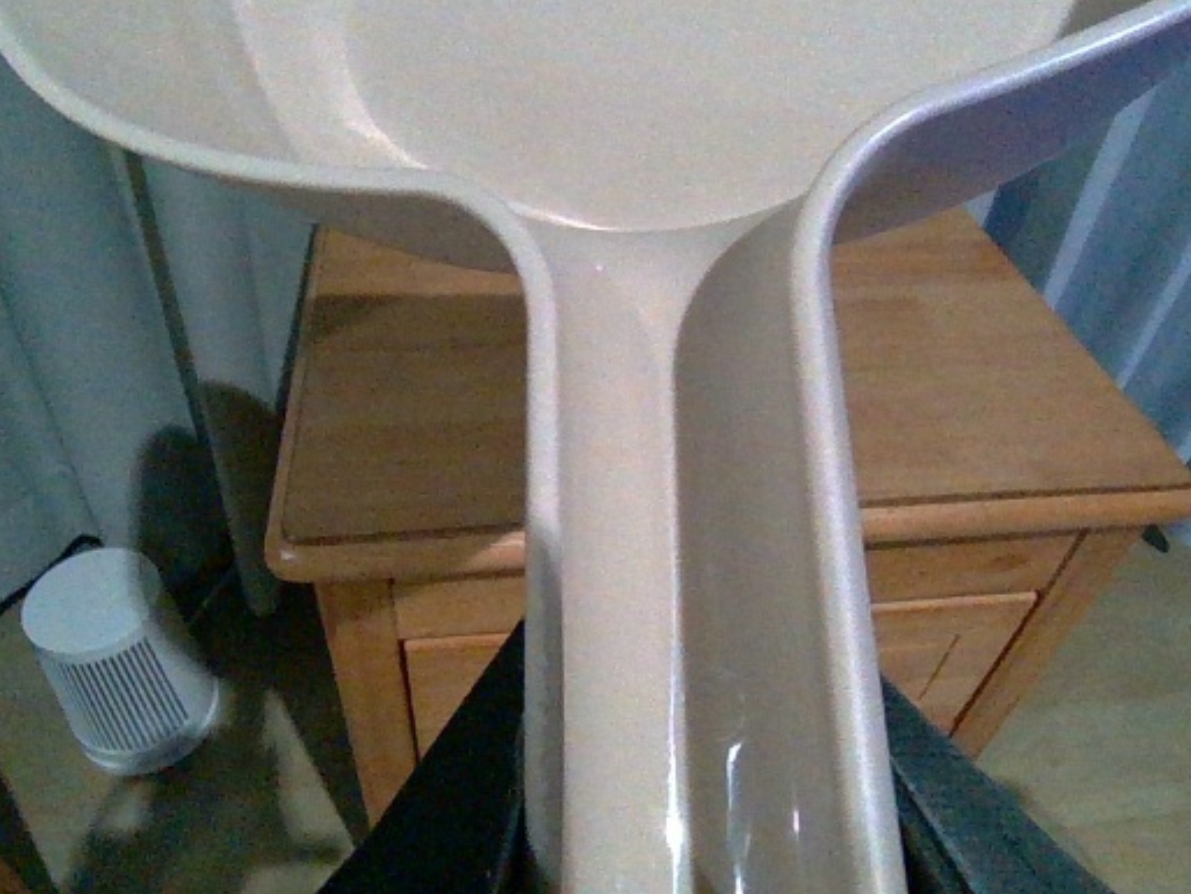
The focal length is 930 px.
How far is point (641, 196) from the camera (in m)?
0.163
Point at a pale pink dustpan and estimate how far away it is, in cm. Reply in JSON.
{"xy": [616, 38], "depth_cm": 17.1}
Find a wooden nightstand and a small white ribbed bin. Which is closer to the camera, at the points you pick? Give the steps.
Wooden nightstand: pixel (430, 407), depth ~ 50.0 cm
Small white ribbed bin: pixel (124, 660), depth ~ 73.4 cm
Comparison: 50.0 < 73.4
Answer: wooden nightstand
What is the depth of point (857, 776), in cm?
6.8
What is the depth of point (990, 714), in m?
0.638
